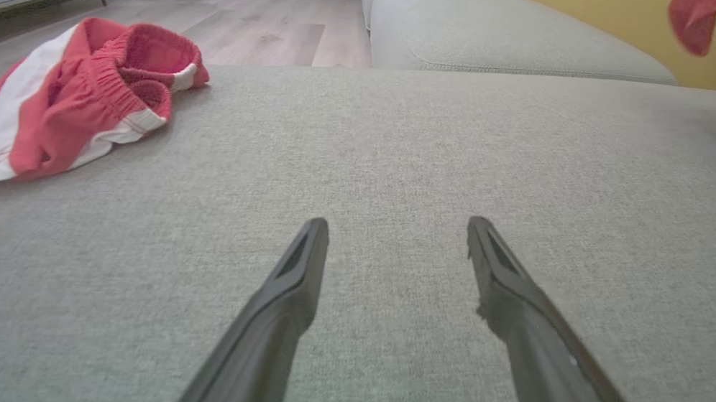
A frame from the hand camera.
Prompt: Which is nearest the camera out of the point at <682, 225> and the point at <164, 13>?
Response: The point at <682, 225> is closer to the camera.

Prompt: Between the point at <100, 298> and the point at <153, 358>, what's the distance?
Response: That's roughly 0.042 m.

Prompt: How far is the point at <682, 225> located from the point at <164, 13>?
Response: It's about 2.719 m.

Prompt: From where this photo was taken, how far away is the point at <149, 202>?
Response: The camera is 0.205 m from the point at <149, 202>.

Prompt: is the camera less than 0.2 m away from the point at <153, 358>
True or false?
Response: true

Prompt: Where along the depth axis is the point at <351, 362>, counting from the camera?
Response: The depth is 0.139 m.

Prompt: How far off is the point at <100, 298> from whoever took this picture?
Response: The point at <100, 298> sits about 0.162 m away.

